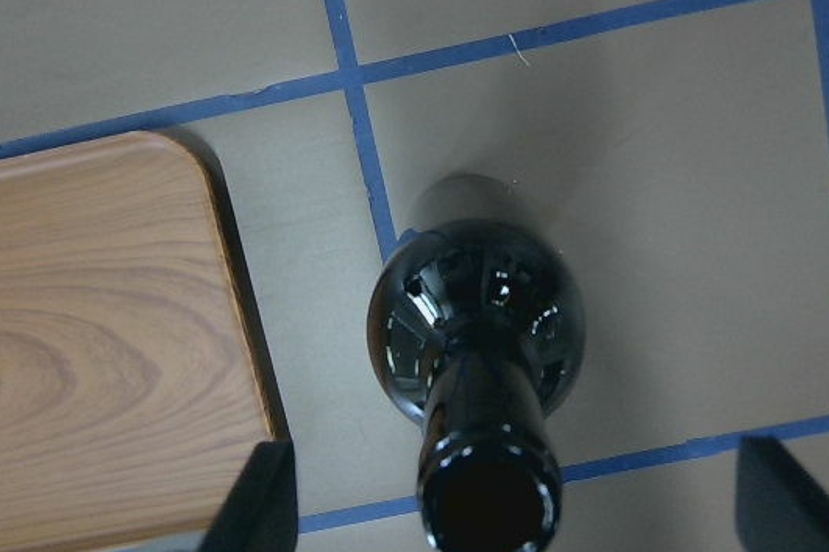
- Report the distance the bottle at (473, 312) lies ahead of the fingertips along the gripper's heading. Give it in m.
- 0.053 m
